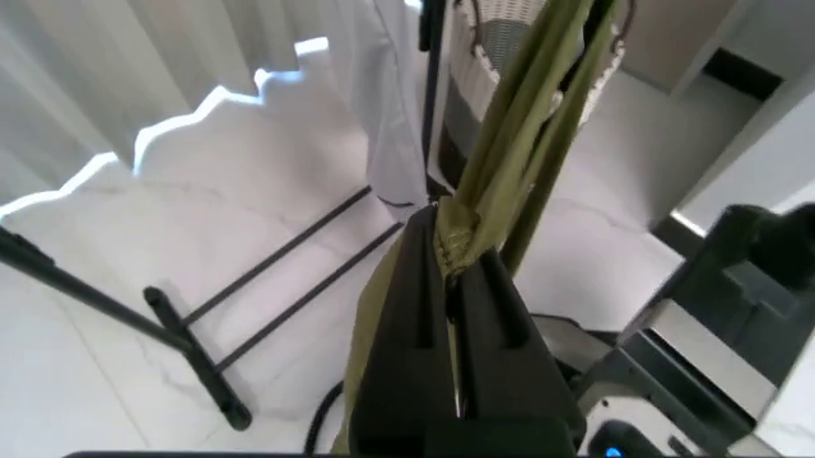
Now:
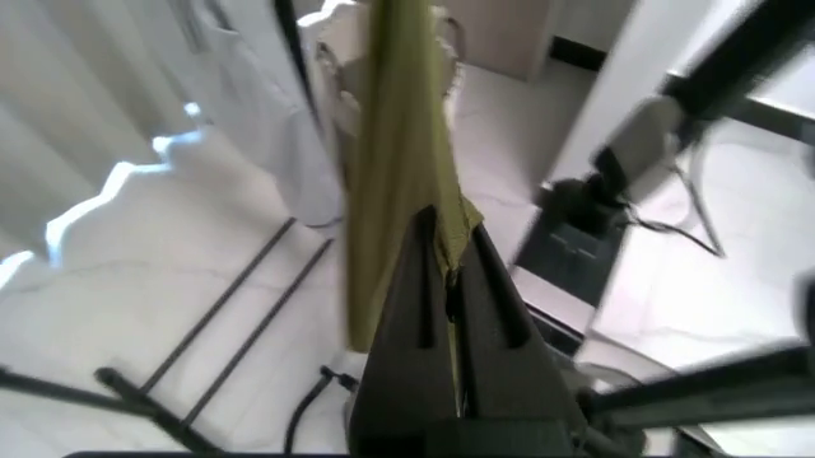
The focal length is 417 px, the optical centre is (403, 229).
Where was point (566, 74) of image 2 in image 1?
[719, 95]
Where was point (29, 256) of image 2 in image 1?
[113, 159]
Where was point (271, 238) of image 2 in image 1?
[345, 201]
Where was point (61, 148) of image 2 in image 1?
[168, 56]
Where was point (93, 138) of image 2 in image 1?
[199, 54]
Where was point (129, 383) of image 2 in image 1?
[174, 311]
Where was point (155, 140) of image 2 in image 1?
[258, 71]
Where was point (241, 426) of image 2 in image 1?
[271, 390]
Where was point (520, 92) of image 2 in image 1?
[659, 104]
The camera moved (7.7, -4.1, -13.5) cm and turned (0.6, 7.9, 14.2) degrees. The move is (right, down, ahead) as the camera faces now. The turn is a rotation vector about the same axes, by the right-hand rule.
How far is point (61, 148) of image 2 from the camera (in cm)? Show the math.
Match in image 1: (168, 56)
Lens distortion: small
Without the rotation = (168, 56) rotated by (-0.6, -7.9, -14.2) degrees = (47, 120)
Shift in y = 120 - 148 = -28 px
Pixels from centre = 120 - 229 = -109 px
Depth = (focal length * move down - pixels from centre * move ahead) / shift = (417 * (-4.1) - (-109) * (-13.5)) / (-28) = (-1709.7 - 1471.5) / (-28) = -3181.2 / (-28) = 113.6 cm
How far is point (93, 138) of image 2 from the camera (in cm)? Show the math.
Match in image 1: (199, 54)
Lens distortion: small
Without the rotation = (199, 54) rotated by (-0.6, -7.9, -14.2) degrees = (83, 111)
Shift in y = 111 - 138 = -27 px
Pixels from centre = 111 - 229 = -118 px
Depth = (focal length * move down - pixels from centre * move ahead) / shift = (417 * (-4.1) - (-118) * (-13.5)) / (-27) = (-1709.7 - 1593) / (-27) = -3302.7 / (-27) = 122.3 cm
